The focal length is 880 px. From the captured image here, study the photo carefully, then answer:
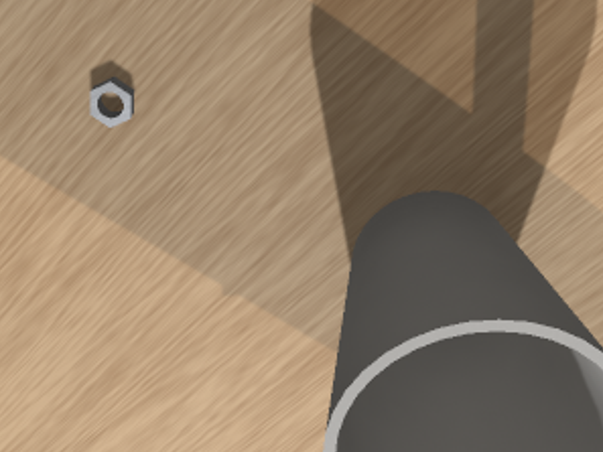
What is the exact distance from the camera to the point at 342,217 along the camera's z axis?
302 mm

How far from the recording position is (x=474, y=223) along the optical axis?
10.49 inches

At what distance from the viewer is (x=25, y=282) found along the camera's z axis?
0.31 metres

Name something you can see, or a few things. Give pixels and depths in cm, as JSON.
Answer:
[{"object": "nut", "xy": [102, 110], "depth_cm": 28.3}, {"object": "cup", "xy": [472, 404], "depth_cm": 27.8}]

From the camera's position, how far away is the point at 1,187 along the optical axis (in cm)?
29.8

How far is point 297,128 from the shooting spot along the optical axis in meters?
0.29

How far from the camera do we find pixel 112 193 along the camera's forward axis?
0.30 m

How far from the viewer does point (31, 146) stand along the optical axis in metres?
0.29

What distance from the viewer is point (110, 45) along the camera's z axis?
0.916 ft

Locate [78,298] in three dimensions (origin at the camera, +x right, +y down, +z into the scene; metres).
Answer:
(-0.081, 0.026, 0.316)
